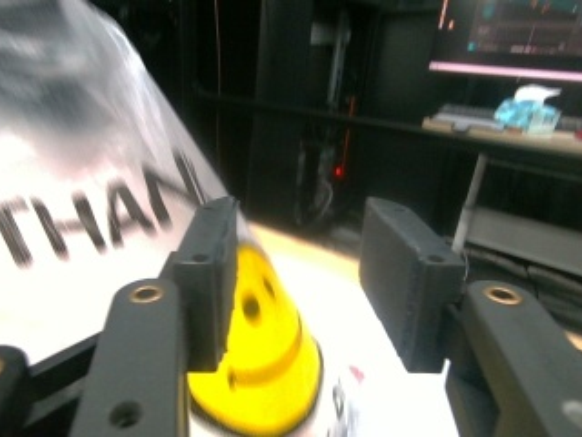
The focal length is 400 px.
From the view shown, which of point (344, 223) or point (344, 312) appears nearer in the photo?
point (344, 312)

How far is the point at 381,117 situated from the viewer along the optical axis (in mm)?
2020

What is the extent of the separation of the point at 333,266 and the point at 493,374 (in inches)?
18.72

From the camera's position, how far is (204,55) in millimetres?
1484

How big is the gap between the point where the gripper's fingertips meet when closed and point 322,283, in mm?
356

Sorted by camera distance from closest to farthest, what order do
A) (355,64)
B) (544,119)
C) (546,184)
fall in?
(544,119)
(546,184)
(355,64)

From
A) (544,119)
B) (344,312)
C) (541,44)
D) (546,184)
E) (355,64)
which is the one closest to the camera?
(344,312)

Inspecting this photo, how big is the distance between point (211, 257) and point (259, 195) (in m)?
1.571

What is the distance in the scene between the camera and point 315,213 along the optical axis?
2018mm

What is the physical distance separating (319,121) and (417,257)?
111.4cm

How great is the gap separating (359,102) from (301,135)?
0.472 metres

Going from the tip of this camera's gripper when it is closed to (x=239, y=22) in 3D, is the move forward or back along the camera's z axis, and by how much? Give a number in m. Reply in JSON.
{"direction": "forward", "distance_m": 1.297}

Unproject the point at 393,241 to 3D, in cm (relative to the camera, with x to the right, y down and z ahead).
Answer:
(2.4, 0.5, 9.3)

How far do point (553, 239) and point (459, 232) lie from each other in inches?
12.34

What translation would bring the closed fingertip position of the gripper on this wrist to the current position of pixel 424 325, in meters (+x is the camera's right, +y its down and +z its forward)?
(0.025, 0.015, -0.031)

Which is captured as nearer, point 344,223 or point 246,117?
point 246,117

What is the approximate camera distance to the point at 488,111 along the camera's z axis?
4.498 feet

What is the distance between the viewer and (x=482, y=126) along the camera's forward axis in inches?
45.86

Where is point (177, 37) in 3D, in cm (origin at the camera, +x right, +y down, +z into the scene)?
(-41.2, -65.5, 140.4)

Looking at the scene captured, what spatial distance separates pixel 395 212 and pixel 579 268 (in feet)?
5.576

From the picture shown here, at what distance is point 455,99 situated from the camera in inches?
69.33

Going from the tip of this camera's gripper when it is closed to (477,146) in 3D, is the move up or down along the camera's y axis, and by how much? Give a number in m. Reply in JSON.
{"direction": "up", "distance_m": 0.183}

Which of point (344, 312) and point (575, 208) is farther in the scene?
point (575, 208)

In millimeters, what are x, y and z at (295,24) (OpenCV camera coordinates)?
(16, -758, 1545)

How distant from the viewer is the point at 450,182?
162.9 centimetres

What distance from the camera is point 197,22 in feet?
4.728

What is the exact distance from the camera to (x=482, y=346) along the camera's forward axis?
0.213 feet
